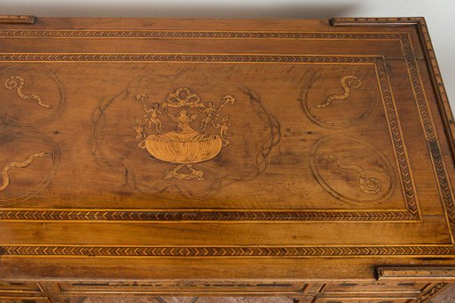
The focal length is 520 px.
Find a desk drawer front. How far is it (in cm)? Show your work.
Location: (181, 288)
Edge pixels: (60, 288), (303, 288)
Size in the image = 303 - 60 = 243 px
True size: about 55.0 cm
Distance = focal length * true size / size in the image = 520 * 55.0 / 243 = 117.7 cm
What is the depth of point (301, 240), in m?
1.093
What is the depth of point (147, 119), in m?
1.214
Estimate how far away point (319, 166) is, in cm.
116.4
